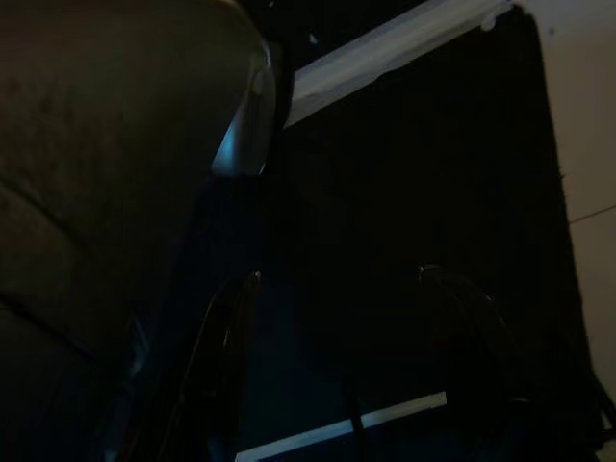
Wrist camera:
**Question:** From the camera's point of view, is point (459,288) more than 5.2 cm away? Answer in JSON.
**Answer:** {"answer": true}

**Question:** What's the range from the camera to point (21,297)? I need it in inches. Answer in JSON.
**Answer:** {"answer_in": 3.1}

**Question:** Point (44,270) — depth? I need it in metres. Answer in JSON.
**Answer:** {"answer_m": 0.082}

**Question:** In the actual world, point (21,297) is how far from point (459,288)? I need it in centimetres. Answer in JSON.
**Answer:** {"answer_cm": 9.3}

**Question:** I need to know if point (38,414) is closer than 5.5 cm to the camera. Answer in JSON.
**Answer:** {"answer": false}

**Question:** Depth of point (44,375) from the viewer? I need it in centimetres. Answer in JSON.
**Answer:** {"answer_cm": 7.9}

